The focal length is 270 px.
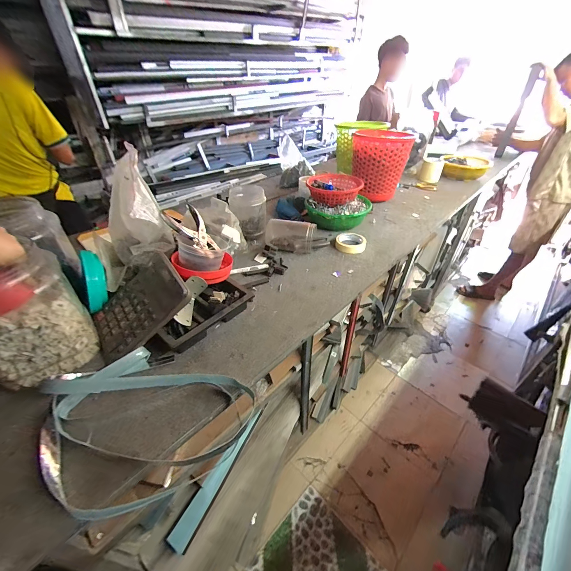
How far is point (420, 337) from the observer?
6.971 ft

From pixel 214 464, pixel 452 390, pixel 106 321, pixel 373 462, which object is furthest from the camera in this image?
pixel 452 390

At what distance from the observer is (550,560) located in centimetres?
37.1

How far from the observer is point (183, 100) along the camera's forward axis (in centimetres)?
212.6

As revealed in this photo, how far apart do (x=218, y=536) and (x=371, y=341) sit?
0.933 meters

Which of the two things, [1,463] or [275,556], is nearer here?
[1,463]

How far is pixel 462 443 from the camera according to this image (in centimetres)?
148.9

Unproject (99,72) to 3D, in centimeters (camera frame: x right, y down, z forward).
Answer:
(-110.0, -126.3, 160.1)

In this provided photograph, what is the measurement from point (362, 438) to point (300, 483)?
411 mm

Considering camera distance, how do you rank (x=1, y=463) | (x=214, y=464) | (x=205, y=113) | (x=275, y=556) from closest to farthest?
(x=1, y=463)
(x=214, y=464)
(x=275, y=556)
(x=205, y=113)

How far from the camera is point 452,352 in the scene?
6.664ft

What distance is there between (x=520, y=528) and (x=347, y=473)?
1.102 m

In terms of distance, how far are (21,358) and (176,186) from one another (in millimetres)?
1974

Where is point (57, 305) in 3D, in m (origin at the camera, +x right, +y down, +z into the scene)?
(-0.387, 0.034, 0.460)

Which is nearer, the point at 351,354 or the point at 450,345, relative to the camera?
the point at 351,354

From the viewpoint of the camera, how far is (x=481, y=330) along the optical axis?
2200 millimetres

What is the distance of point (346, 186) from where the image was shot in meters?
1.068

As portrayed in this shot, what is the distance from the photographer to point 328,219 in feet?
3.125

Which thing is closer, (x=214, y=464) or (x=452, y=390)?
(x=214, y=464)

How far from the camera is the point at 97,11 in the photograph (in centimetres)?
149.9

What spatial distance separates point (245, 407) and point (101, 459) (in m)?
0.355

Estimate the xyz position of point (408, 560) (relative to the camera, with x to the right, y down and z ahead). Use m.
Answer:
(0.499, 1.119, 1.101)

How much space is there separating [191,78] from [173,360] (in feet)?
7.818
